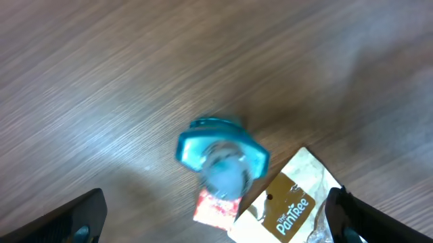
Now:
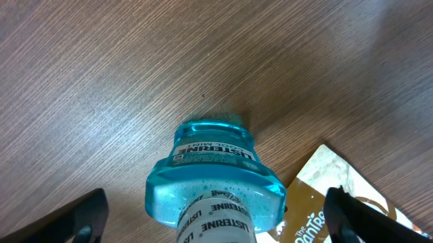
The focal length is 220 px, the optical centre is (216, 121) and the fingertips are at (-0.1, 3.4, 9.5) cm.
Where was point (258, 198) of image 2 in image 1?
[252, 153]
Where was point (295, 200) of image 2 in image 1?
[279, 190]
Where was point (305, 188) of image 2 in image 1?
[288, 181]
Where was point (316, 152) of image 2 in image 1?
[298, 153]
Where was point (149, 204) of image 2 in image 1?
[179, 152]
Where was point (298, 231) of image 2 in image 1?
[280, 218]
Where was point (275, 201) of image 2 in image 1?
[263, 155]
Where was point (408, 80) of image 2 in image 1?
[373, 106]
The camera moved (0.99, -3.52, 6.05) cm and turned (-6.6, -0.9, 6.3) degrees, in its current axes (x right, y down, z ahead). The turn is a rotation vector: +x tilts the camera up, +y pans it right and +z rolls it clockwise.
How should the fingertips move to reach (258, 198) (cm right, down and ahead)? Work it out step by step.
Match in image 1: (252, 153)
Lens distortion: small
Without the rotation = (252, 153) rotated by (6.6, 0.9, -6.3) degrees = (257, 123)
Disparity in y = 123 - 198 = -75 px
Pixels from centre = 123 - 121 = 2 px
Depth = (focal length * move down - pixels from centre * move ahead) / disparity = (220 * (-3.52) - 2 * 6.05) / (-75) = (-774.4 - 12.1) / (-75) = -786.5 / (-75) = 10.5 cm
Right of the camera = (x - centre x) * depth / focal length = (258 - 216) * 10.5 / 220 = 2.0 cm
Down from the camera = (y - centre y) * depth / focal length = (198 - 121) * 10.5 / 220 = 3.7 cm
From the fingertips = (right, down, depth) - fingertips = (2.0, 3.7, 10.5) - (-0.1, 3.4, 9.5) = (2.1, 0.3, 1.0) cm
Between the fingers? maybe
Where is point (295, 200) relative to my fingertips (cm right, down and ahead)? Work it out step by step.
Match in image 1: (279, 190)
Lens distortion: small
Without the rotation = (279, 190) rotated by (6.6, 0.9, -6.3) degrees = (287, 156)
Disparity in y = 156 - 200 = -44 px
Pixels from centre = 156 - 121 = 35 px
Depth = (focal length * move down - pixels from centre * move ahead) / disparity = (220 * (-3.52) - 35 * 6.05) / (-44) = (-774.4 - 211.75) / (-44) = -986.15 / (-44) = 22.4 cm
Right of the camera = (x - centre x) * depth / focal length = (295 - 216) * 22.4 / 220 = 8.0 cm
Down from the camera = (y - centre y) * depth / focal length = (200 - 121) * 22.4 / 220 = 8.0 cm
From the fingertips = (right, down, depth) - fingertips = (8.0, 8.0, 22.4) - (-0.1, 3.4, 9.5) = (8.1, 4.6, 12.9) cm
Between the fingers? no
